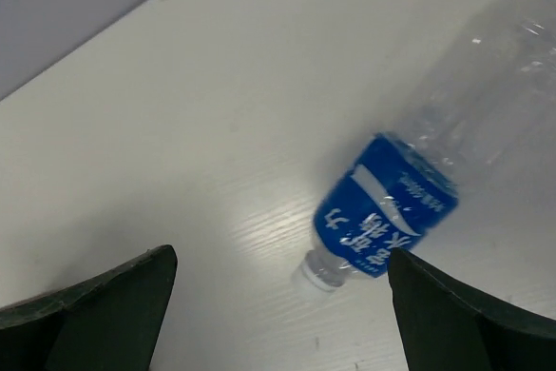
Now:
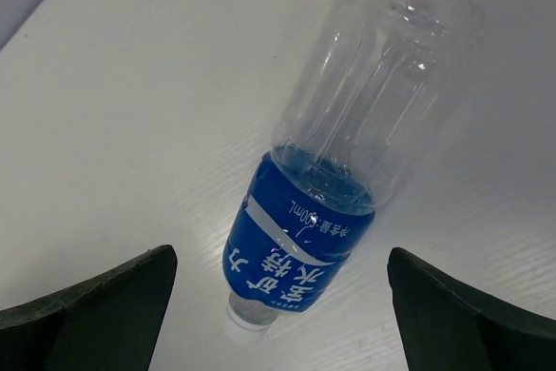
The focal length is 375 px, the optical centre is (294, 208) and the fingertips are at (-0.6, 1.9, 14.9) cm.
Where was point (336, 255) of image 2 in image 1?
[424, 228]
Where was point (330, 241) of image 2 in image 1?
[425, 213]
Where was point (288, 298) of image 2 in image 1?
[372, 260]
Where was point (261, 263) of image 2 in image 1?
[360, 223]
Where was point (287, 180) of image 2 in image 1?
[400, 155]
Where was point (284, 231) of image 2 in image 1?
[389, 198]
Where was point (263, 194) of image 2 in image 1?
[375, 163]
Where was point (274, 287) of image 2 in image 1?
[365, 247]
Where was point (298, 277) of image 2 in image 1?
[389, 241]
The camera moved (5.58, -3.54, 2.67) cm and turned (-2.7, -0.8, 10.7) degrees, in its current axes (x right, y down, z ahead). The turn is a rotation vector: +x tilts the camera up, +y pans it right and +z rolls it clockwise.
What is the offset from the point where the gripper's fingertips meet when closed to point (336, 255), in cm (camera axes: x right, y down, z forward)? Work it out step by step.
Match in image 1: (424, 228)
Lens distortion: small
Corrected for the turn = (424, 228) rotated by (2.7, 0.8, -10.7) degrees = (430, 185)
Shift in x = 430 - 336 = 94 px
Pixels from centre = 430 - 294 = 136 px
Depth = (focal length × move right - pixels from centre × move ahead) / shift = (375 × 5.58 - 136 × 2.67) / 94 = (2092.5 - 363.12) / 94 = 1729.38 / 94 = 18.4 cm
Right of the camera = (x - centre x) × depth / focal length = (336 - 294) × 18.4 / 375 = 2.1 cm
Down from the camera = (y - centre y) × depth / focal length = (255 - 208) × 18.4 / 375 = 2.3 cm
Offset = (right, down, depth) - fingertips = (2.1, 2.3, 18.4) - (-0.6, 1.9, 14.9) = (2.7, 0.4, 3.5) cm
Between the fingers? no
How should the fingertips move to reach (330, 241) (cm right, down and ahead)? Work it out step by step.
Match in image 1: (425, 213)
Lens distortion: small
Corrected for the turn = (425, 213) rotated by (2.7, 0.8, -10.7) degrees = (428, 170)
Shift in x = 428 - 330 = 98 px
Pixels from centre = 428 - 294 = 134 px
Depth = (focal length × move right - pixels from centre × move ahead) / shift = (375 × 5.58 - 134 × 2.67) / 98 = (2092.5 - 357.78) / 98 = 1734.72 / 98 = 17.7 cm
Right of the camera = (x - centre x) × depth / focal length = (330 - 294) × 17.7 / 375 = 1.7 cm
Down from the camera = (y - centre y) × depth / focal length = (241 - 208) × 17.7 / 375 = 1.6 cm
Offset = (right, down, depth) - fingertips = (1.7, 1.6, 17.7) - (-0.6, 1.9, 14.9) = (2.3, -0.3, 2.8) cm
Between the fingers? no
